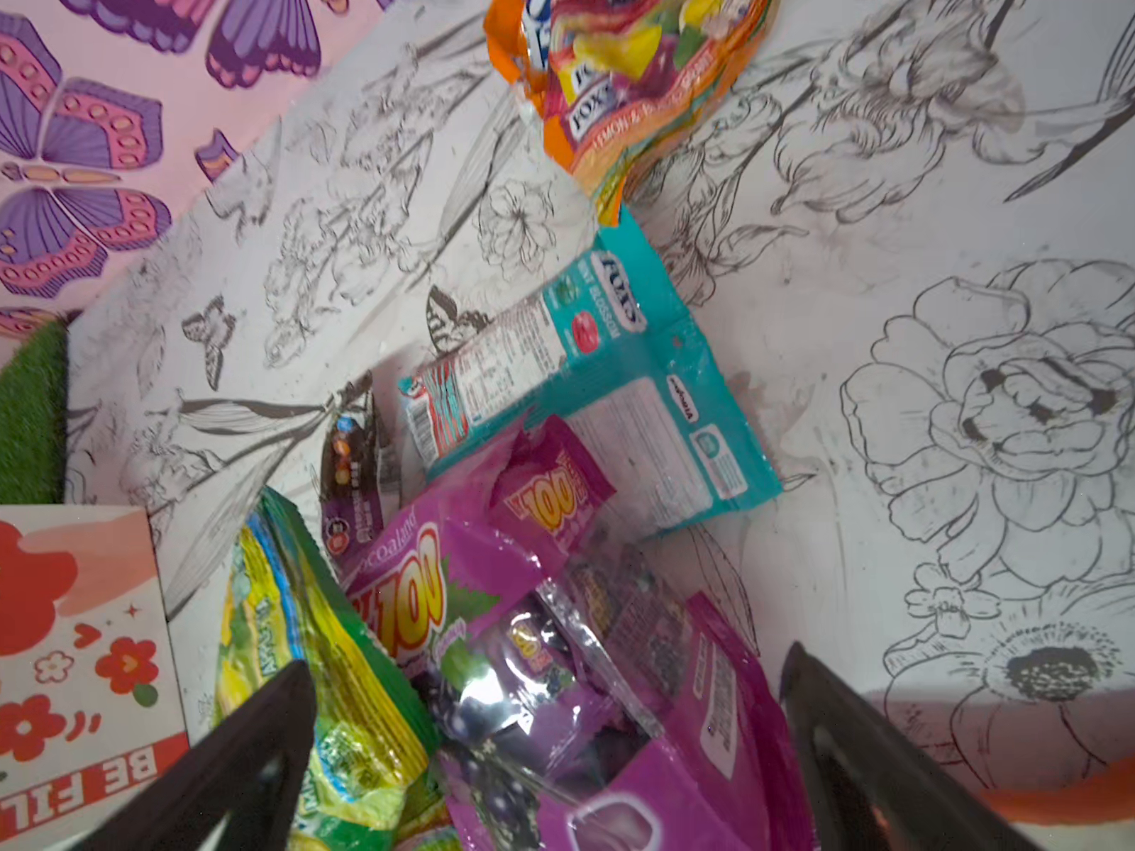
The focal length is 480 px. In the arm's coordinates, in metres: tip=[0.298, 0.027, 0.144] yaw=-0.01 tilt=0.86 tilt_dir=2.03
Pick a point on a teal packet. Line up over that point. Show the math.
Teal packet: pixel (615, 382)
Going straight down, the gripper lands at: (639, 649)
Offset right in the image ≈ -0.017 m
Offset up in the image ≈ 0.093 m
Image right, in the arm's axes = (cos(yaw), sin(yaw)) = (cos(-0.01), sin(-0.01)) = (1.000, -0.010)
Image up, in the arm's axes = (-sin(yaw), cos(yaw)) = (0.010, 1.000)
Move = offset right × image right + offset up × image up = -0.017 × (1.000, -0.010) + 0.093 × (0.010, 1.000) = (-0.016, 0.093) m
Goal = tip + move = (0.298, 0.027) + (-0.016, 0.093) = (0.282, 0.120) m
Distance to move = √((-0.016)² + 0.093²) = 0.094 m
Lined up before moving (within 0.02 m)? 0.094 ≥ 0.02, so no
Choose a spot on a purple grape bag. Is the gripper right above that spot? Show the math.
Purple grape bag: pixel (579, 662)
Going straight down, the gripper lands at: (639, 649)
Offset right in the image ≈ -0.014 m
Offset up in the image ≈ -0.003 m
Image right, in the arm's axes = (cos(yaw), sin(yaw)) = (cos(-0.01), sin(-0.01)) = (1.000, -0.010)
Image up, in the arm's axes = (-sin(yaw), cos(yaw)) = (0.010, 1.000)
Move = offset right × image right + offset up × image up = -0.014 × (1.000, -0.010) + (-0.003) × (0.010, 1.000) = (-0.014, -0.003) m
Goal = tip + move = (0.298, 0.027) + (-0.014, -0.003) = (0.284, 0.024) m
Distance to move = √((-0.014)² + (-0.003)²) = 0.014 m
Lined up (within 0.02 m)? 0.014 < 0.02, so yes
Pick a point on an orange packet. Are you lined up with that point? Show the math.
Orange packet: pixel (622, 89)
Going straight down, the gripper lands at: (639, 649)
Offset right in the image ≈ -0.001 m
Offset up in the image ≈ 0.211 m
Image right, in the arm's axes = (cos(yaw), sin(yaw)) = (cos(-0.01), sin(-0.01)) = (1.000, -0.010)
Image up, in the arm's axes = (-sin(yaw), cos(yaw)) = (0.010, 1.000)
Move = offset right × image right + offset up × image up = -0.001 × (1.000, -0.010) + 0.211 × (0.010, 1.000) = (0.001, 0.211) m
Goal = tip + move = (0.298, 0.027) + (0.001, 0.211) = (0.299, 0.238) m
Distance to move = √(0.001² + 0.211²) = 0.211 m
Lined up (within 0.02 m)? 0.211 ≥ 0.02, so no
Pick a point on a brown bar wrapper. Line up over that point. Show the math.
Brown bar wrapper: pixel (349, 472)
Going straight down, the gripper lands at: (639, 649)
Offset right in the image ≈ -0.182 m
Offset up in the image ≈ 0.069 m
Image right, in the arm's axes = (cos(yaw), sin(yaw)) = (cos(-0.01), sin(-0.01)) = (1.000, -0.010)
Image up, in the arm's axes = (-sin(yaw), cos(yaw)) = (0.010, 1.000)
Move = offset right × image right + offset up × image up = -0.182 × (1.000, -0.010) + 0.069 × (0.010, 1.000) = (-0.181, 0.071) m
Goal = tip + move = (0.298, 0.027) + (-0.181, 0.071) = (0.117, 0.098) m
Distance to move = √((-0.181)² + 0.071²) = 0.194 m
Lined up before moving (within 0.02 m)? 0.194 ≥ 0.02, so no
